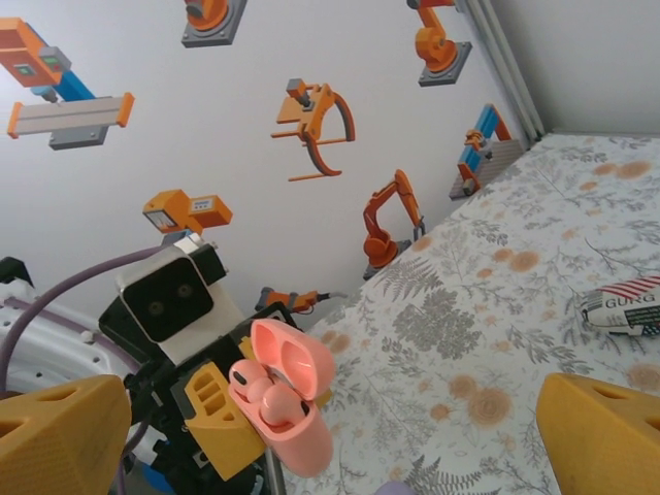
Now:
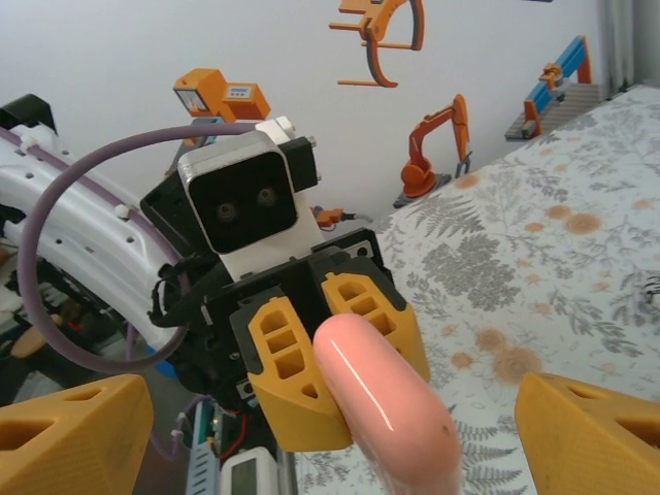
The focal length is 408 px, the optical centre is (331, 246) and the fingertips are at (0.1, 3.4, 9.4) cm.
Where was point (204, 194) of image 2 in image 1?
[136, 298]
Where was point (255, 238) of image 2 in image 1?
[183, 325]
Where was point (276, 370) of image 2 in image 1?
[205, 411]
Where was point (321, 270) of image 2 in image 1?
[238, 337]
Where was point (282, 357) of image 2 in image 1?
[209, 402]
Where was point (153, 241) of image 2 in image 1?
[116, 357]
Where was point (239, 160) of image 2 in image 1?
[158, 268]
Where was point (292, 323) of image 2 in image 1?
[216, 377]
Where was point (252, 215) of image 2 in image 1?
[176, 307]
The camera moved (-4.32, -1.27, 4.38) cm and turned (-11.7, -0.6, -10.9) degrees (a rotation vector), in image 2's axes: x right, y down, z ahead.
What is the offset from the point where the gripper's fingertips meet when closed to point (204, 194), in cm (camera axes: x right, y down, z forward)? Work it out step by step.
In image 1: (136, 298)
Lens distortion: small
Corrected for the turn = (136, 298) rotated by (11.7, 0.6, 10.9) degrees = (142, 177)
Shift in x = 142 − 204 = -62 px
Pixels from centre = 142 − 331 = -189 px
Depth = (focal length × move right − pixels from centre × move ahead) ÷ shift = (408 × (-4.32) − (-189) × 4.38) ÷ (-62) = (-1762.56 − (-827.82)) ÷ (-62) = -934.74 ÷ (-62) = 15.1 cm
Right of the camera = (x − centre x) × depth ÷ focal length = (204 − 331) × 15.1 ÷ 408 = -4.7 cm
Down from the camera = (y − centre y) × depth ÷ focal length = (194 − 246) × 15.1 ÷ 408 = -1.9 cm
From the fingertips = (right, down, depth) − fingertips = (-4.7, -1.9, 15.1) − (0.1, 3.4, 9.4) = (-4.8, -5.3, 5.7) cm
Between the fingers? no
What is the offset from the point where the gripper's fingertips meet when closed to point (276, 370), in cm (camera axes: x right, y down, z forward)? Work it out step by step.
In image 1: (205, 411)
Lens distortion: small
Corrected for the turn = (205, 411) rotated by (11.7, 0.6, 10.9) degrees = (196, 296)
Shift in x = 196 − 276 = -80 px
Pixels from centre = 196 − 331 = -135 px
Depth = (focal length × move right − pixels from centre × move ahead) ÷ shift = (408 × (-4.32) − (-135) × 4.38) ÷ (-80) = (-1762.56 − (-591.3)) ÷ (-80) = -1171.26 ÷ (-80) = 14.6 cm
Right of the camera = (x − centre x) × depth ÷ focal length = (276 − 331) × 14.6 ÷ 408 = -2.0 cm
Down from the camera = (y − centre y) × depth ÷ focal length = (370 − 246) × 14.6 ÷ 408 = 4.4 cm
From the fingertips = (right, down, depth) − fingertips = (-2.0, 4.4, 14.6) − (0.1, 3.4, 9.4) = (-2.1, 1.0, 5.2) cm
Between the fingers? no
